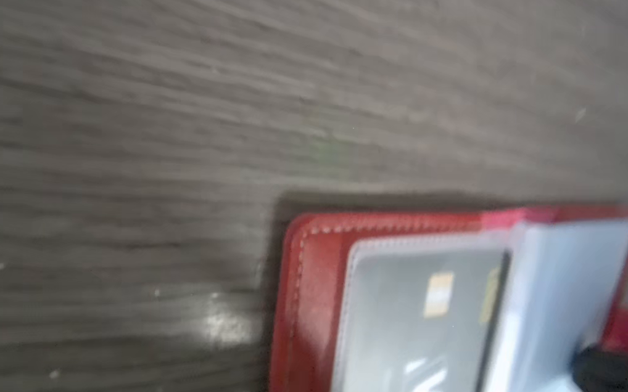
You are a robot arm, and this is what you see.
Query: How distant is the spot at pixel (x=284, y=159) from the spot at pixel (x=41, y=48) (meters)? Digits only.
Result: 0.045
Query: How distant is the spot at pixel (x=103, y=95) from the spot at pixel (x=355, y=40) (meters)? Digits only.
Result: 0.050
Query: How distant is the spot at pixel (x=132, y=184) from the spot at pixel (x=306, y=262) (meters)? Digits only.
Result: 0.039
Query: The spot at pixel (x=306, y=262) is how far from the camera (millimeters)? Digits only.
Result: 89
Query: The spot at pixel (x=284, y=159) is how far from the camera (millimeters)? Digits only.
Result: 84
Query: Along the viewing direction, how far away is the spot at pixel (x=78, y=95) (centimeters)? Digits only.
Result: 6.2
